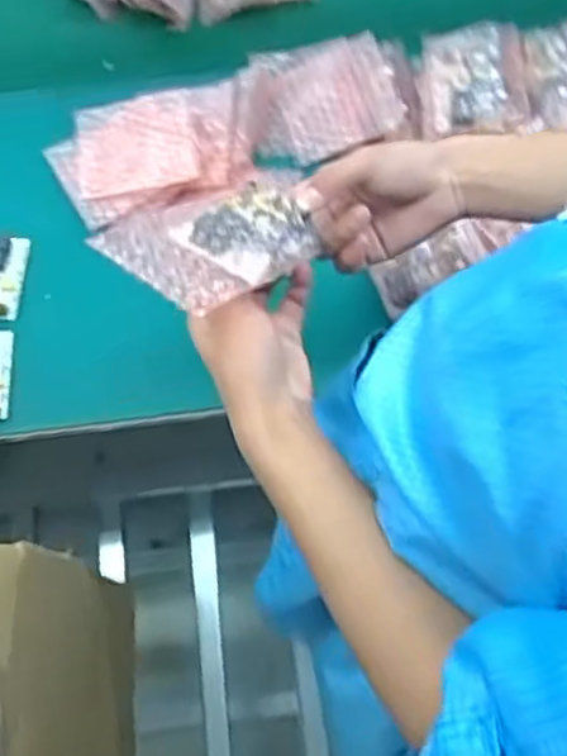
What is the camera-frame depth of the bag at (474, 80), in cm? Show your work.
Edge pixels: (480, 22), (480, 133)
Physical size parallel to the image plane ≈ 10.2 cm
Apparent size = 133 - 22 = 111 px
Focal length ≈ 850 px
Depth = focal length · physical size / apparent size = 850 · 10.2 / 111 = 78.1 cm
